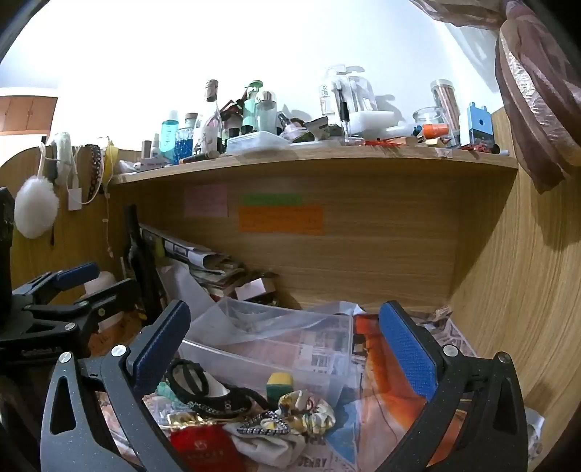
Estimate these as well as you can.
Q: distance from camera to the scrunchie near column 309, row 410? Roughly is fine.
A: 0.22 meters
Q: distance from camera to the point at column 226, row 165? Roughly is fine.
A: 0.29 meters
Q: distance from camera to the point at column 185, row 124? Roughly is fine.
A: 0.37 meters
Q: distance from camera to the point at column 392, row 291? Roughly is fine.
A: 0.46 meters
